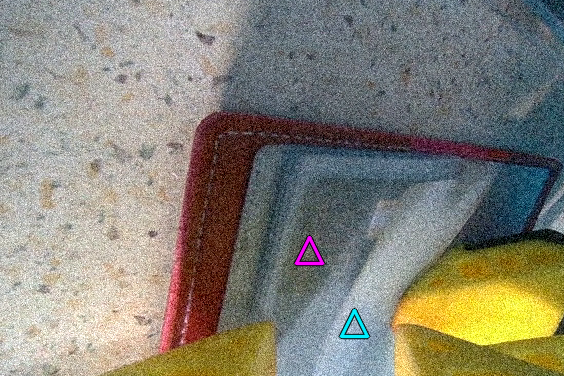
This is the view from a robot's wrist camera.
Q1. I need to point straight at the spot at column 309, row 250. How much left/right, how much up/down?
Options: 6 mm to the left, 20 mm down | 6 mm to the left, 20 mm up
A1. 6 mm to the left, 20 mm up

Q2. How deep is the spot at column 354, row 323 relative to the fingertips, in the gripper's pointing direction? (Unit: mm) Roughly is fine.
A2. 21 mm

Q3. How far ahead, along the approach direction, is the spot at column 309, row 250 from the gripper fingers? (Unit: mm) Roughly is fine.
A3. 9 mm

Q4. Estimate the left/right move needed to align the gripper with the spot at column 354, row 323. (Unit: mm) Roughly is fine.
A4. 6 mm to the right

